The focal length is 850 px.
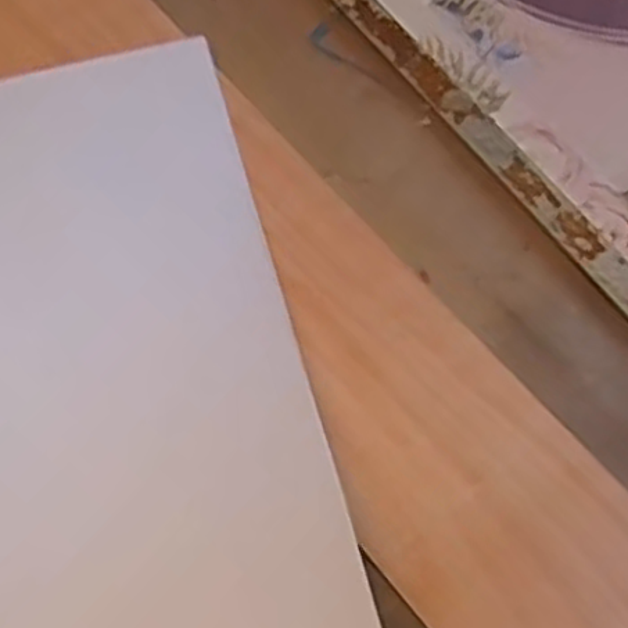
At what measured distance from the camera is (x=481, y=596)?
64.1cm

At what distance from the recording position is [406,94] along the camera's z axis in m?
0.894

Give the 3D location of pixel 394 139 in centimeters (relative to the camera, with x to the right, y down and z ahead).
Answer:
(8.1, -17.4, 87.4)

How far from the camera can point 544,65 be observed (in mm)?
893

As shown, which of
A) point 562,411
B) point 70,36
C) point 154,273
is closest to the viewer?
point 562,411

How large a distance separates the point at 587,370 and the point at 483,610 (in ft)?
0.783

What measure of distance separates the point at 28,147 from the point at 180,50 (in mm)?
183

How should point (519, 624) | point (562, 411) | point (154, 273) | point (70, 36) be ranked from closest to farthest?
1. point (519, 624)
2. point (562, 411)
3. point (154, 273)
4. point (70, 36)

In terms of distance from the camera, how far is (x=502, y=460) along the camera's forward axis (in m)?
0.696

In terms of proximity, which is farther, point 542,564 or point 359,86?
point 359,86

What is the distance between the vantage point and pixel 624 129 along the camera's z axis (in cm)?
86.1

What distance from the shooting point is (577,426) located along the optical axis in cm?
73.4

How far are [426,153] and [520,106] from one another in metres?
0.107

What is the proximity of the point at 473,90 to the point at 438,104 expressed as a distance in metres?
0.038

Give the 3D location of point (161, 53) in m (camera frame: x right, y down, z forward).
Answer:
(-0.154, -0.262, 0.894)

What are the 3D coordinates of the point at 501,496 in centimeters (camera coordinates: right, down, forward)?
(15.2, 14.9, 68.0)

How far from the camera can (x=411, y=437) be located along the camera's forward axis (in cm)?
71.2

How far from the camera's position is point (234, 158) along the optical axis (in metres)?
0.850

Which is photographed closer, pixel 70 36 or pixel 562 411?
pixel 562 411

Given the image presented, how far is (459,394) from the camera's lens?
28.84 inches

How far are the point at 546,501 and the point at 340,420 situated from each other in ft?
0.598

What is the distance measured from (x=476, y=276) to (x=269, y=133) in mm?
247
